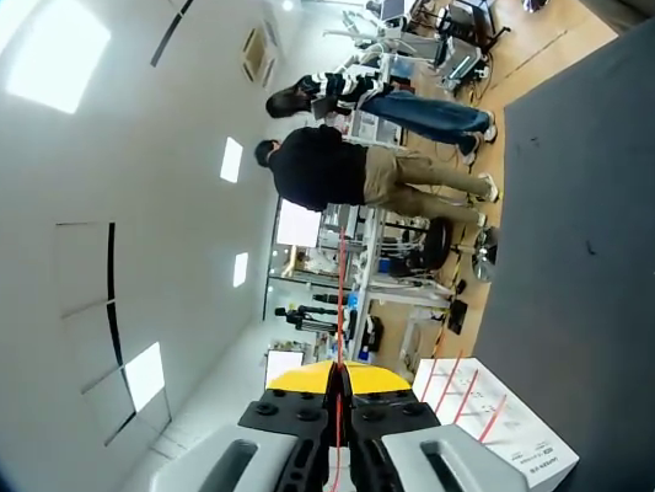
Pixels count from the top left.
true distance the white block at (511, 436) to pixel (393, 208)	1.50 m.
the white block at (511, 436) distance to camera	0.16 m.
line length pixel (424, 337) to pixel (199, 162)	2.99 m.
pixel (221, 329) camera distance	3.95 m.
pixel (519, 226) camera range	0.31 m.
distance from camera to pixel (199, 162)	2.56 m.
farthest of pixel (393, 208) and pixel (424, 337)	Pixel (424, 337).
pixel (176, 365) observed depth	2.55 m.
